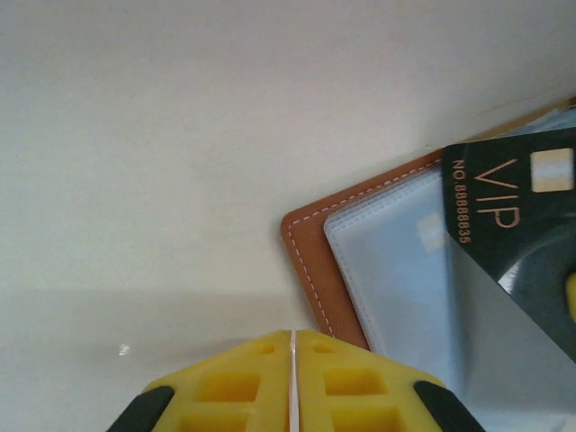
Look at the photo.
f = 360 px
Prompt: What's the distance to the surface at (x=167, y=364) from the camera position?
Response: Roughly 11.0 cm

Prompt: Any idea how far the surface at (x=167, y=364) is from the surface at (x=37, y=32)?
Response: Roughly 10.1 cm

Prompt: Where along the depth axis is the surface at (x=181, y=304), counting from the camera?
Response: Roughly 10.8 cm

